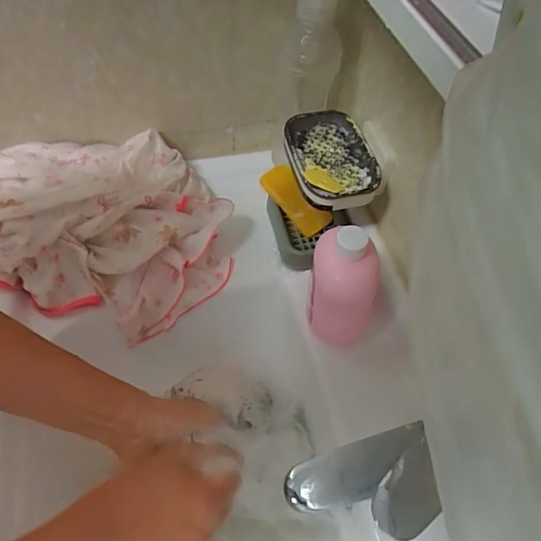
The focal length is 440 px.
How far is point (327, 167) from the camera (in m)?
0.48
